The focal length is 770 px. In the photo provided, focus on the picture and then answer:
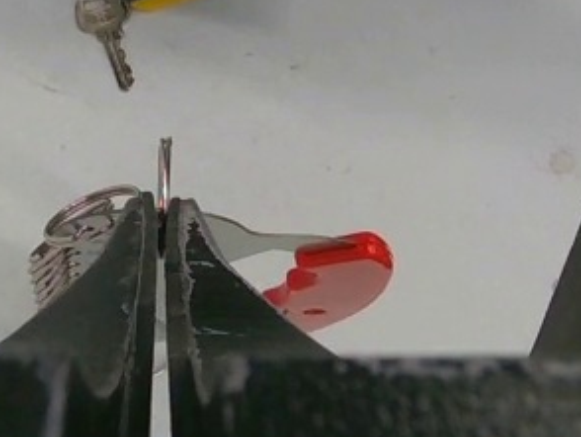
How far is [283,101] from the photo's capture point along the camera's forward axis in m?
0.339

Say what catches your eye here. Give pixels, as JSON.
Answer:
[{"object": "keyring", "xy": [165, 174]}]

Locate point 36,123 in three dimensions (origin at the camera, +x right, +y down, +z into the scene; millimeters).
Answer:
(-109, -40, 318)

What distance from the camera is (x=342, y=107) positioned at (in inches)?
13.51

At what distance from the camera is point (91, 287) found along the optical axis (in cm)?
9.9

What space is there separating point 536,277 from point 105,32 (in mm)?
209

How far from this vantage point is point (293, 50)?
0.349 metres

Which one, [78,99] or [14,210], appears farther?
[78,99]

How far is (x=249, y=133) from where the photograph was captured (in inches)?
13.07

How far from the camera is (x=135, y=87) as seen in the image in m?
0.330

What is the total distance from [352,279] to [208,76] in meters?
0.169

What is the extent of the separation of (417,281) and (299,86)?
0.097 m

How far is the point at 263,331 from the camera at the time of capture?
8.9 centimetres

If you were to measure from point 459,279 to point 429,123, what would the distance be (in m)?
0.069

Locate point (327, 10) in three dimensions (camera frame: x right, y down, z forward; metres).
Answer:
(0.017, -0.097, 0.359)

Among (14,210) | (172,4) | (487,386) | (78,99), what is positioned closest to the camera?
(487,386)

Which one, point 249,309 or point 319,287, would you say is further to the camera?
point 319,287

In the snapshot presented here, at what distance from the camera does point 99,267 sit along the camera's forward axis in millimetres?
106
